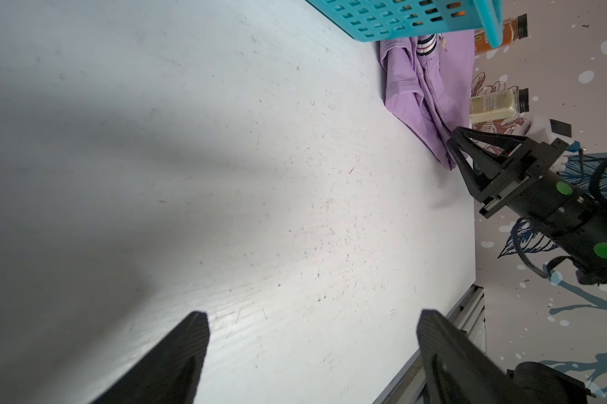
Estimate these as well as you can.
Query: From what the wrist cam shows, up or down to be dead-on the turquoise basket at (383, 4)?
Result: up
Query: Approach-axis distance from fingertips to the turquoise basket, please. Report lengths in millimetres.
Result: 135 mm
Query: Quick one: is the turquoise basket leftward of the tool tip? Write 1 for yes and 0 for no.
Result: 0
